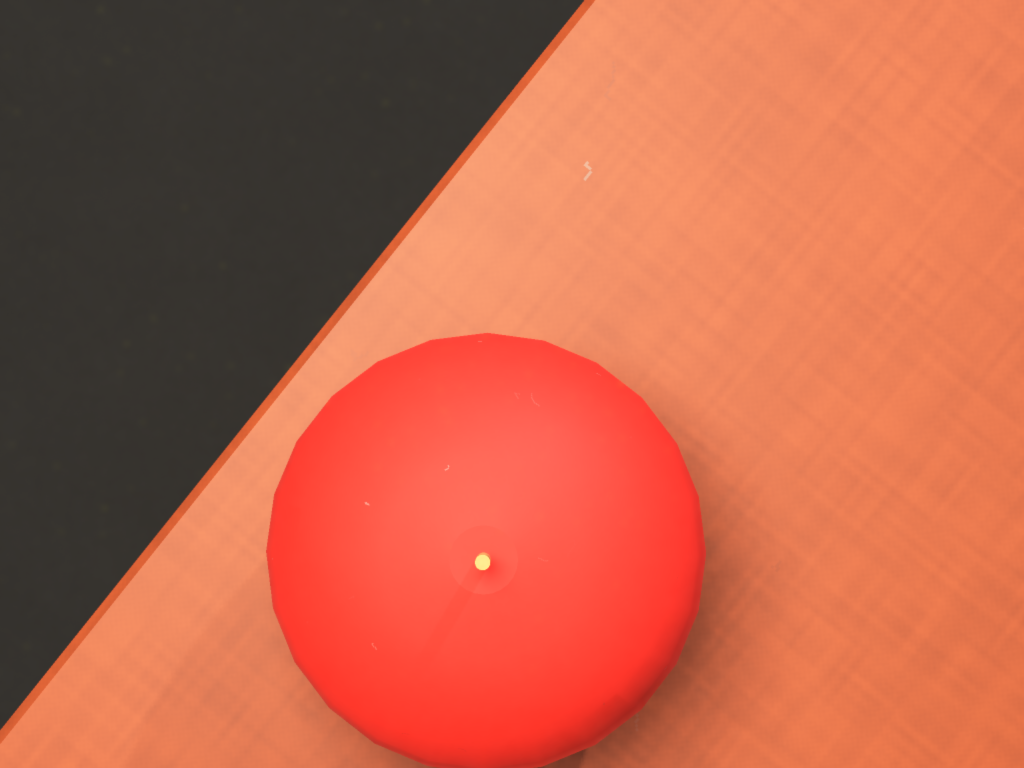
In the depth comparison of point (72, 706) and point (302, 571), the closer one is point (302, 571).
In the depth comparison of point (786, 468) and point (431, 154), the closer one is point (786, 468).
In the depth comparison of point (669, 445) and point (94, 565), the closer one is point (669, 445).
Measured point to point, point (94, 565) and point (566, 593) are 930 mm apart.
